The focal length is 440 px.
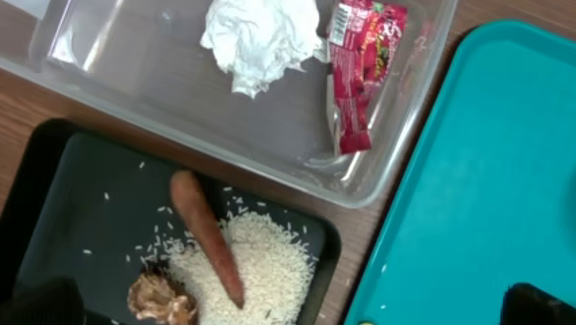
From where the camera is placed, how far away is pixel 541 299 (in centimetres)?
8.3

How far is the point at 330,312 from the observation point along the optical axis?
15.46 inches

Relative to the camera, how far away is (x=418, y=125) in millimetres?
386

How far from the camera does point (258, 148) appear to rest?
0.390 metres

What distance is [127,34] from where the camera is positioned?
0.393 m

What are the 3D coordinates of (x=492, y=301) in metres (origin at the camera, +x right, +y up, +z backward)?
(0.180, -0.122, -0.387)

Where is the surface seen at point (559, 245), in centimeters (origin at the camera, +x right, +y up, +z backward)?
(23.9, -7.3, -38.5)

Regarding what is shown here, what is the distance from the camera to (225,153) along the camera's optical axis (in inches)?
11.89

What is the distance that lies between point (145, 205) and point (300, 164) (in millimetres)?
143

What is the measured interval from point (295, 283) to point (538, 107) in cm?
26.7

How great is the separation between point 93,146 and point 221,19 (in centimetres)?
16.6

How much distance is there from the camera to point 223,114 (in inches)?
15.37

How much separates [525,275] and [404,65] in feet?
0.699

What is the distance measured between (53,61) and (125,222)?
0.522ft

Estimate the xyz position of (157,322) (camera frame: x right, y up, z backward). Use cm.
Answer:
(-11.5, -14.1, -39.3)

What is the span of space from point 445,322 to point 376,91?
0.212m

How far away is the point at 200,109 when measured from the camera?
0.391 meters

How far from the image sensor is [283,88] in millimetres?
387
